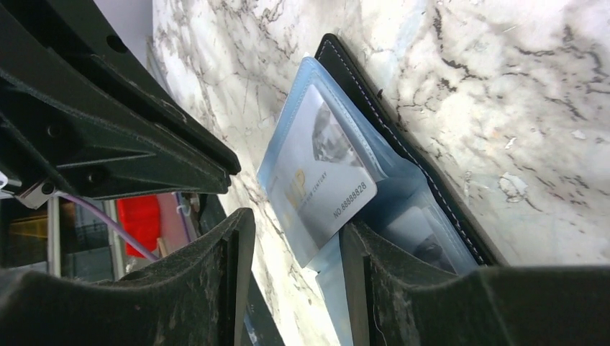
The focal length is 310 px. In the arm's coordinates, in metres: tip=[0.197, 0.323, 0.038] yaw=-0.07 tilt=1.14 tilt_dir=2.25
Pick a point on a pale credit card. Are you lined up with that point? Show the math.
Pale credit card: pixel (321, 184)
Going straight down, the gripper lands at: (300, 213)
Offset right in the picture ≈ 0.018 m
Offset up in the picture ≈ 0.016 m
Picture right, in the arm's axes = (cos(yaw), sin(yaw)) = (cos(-0.07), sin(-0.07)) = (0.998, -0.070)
Picture up, in the arm's axes = (-sin(yaw), cos(yaw)) = (0.070, 0.998)
Move = offset right * picture right + offset up * picture up = 0.018 * (0.998, -0.070) + 0.016 * (0.070, 0.998) = (0.019, 0.015) m
Target = tip + move = (0.197, 0.323) + (0.019, 0.015) = (0.216, 0.338) m
Distance to move = sqrt(0.019^2 + 0.015^2) = 0.024 m
Lined up (within 0.02 m)? 0.024 >= 0.02, so no
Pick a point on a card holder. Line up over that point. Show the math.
Card holder: pixel (333, 57)
Going straight down, the gripper lands at: (300, 213)
Offset right in the picture ≈ 0.006 m
Offset up in the picture ≈ 0.073 m
Picture right, in the arm's axes = (cos(yaw), sin(yaw)) = (cos(-0.07), sin(-0.07)) = (0.998, -0.070)
Picture up, in the arm's axes = (-sin(yaw), cos(yaw)) = (0.070, 0.998)
Move = offset right * picture right + offset up * picture up = 0.006 * (0.998, -0.070) + 0.073 * (0.070, 0.998) = (0.011, 0.072) m
Target = tip + move = (0.197, 0.323) + (0.011, 0.072) = (0.208, 0.395) m
Distance to move = sqrt(0.011^2 + 0.072^2) = 0.073 m
Lined up already (within 0.02 m)? 0.073 >= 0.02, so no
